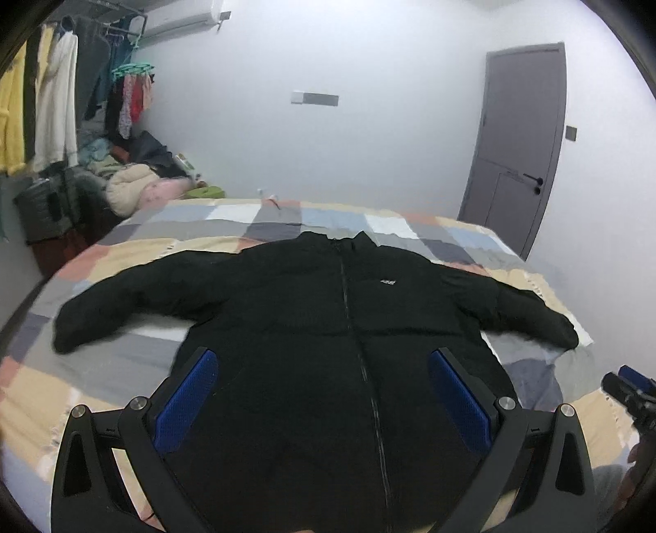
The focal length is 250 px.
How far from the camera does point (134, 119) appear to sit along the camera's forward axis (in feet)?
3.598

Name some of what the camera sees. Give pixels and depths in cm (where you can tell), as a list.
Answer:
- checked bedspread (123, 369): 32.2 cm
- large black puffer jacket (312, 328): 43.0 cm
- grey door (517, 144): 122.0 cm
- clothes rack (49, 94)

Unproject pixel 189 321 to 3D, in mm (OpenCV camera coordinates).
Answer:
(-257, 87, 437)

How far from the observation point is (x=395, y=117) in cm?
162.9

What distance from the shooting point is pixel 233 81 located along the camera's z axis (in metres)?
1.389

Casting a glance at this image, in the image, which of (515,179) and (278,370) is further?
(515,179)

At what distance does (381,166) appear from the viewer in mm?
1861

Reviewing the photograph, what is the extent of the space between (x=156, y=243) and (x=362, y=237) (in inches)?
25.06

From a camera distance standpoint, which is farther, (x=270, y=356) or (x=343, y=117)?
(x=343, y=117)

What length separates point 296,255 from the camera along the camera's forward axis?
60.9cm

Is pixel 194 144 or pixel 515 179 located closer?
pixel 515 179

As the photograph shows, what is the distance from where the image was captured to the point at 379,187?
1.965 m

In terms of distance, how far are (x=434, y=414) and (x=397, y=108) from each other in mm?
2022

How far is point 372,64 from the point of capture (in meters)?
1.377

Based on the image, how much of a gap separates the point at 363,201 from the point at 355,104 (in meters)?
0.817

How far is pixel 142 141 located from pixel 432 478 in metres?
2.265

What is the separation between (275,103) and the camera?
1534mm

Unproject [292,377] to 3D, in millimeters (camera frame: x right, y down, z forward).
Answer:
(-42, 140, 329)
